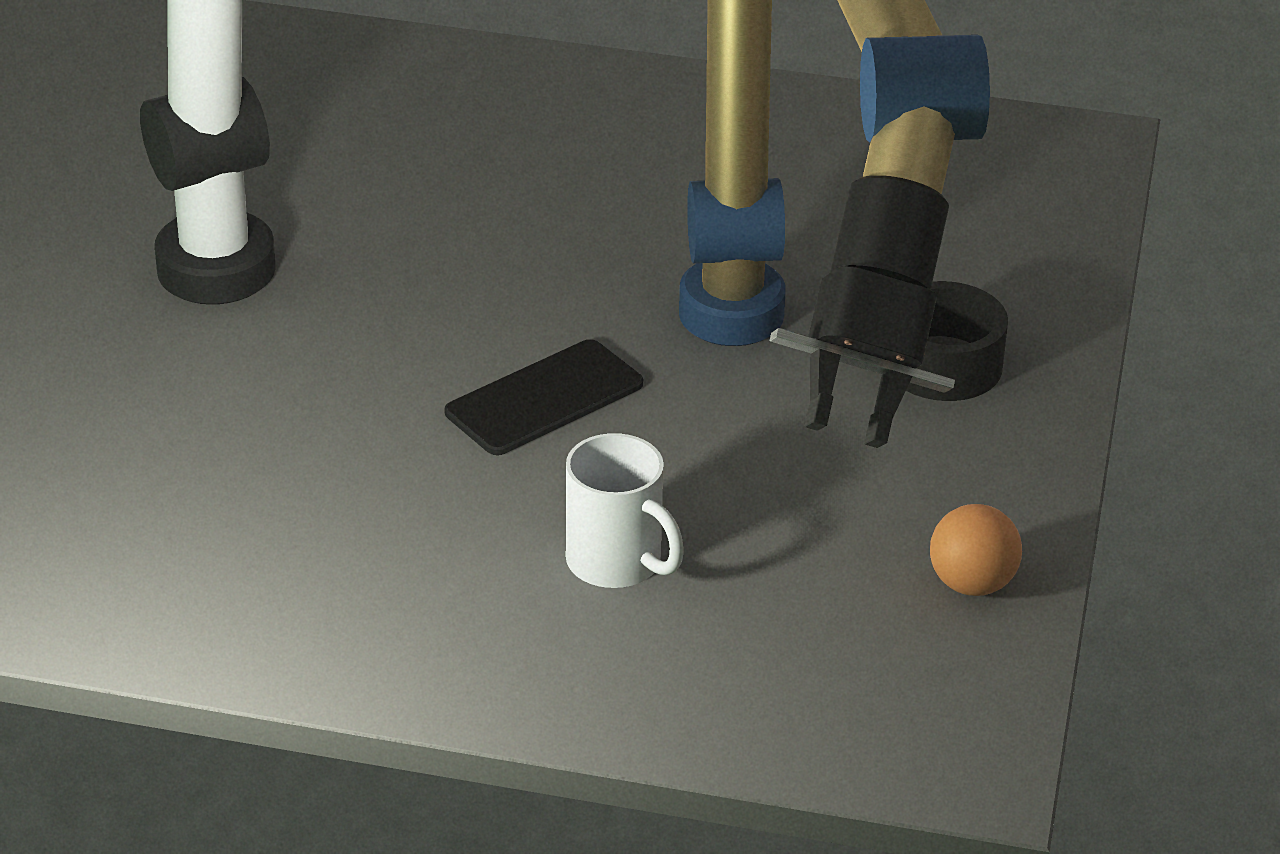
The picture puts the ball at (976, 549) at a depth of 2.14 metres.
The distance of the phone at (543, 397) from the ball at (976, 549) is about 0.39 metres.
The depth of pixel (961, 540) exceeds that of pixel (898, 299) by 0.32 metres.
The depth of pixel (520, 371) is 2.37 metres.
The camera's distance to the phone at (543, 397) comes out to 2.35 metres.
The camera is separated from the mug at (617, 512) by 2.14 metres.
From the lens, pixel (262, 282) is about 2.46 metres away.
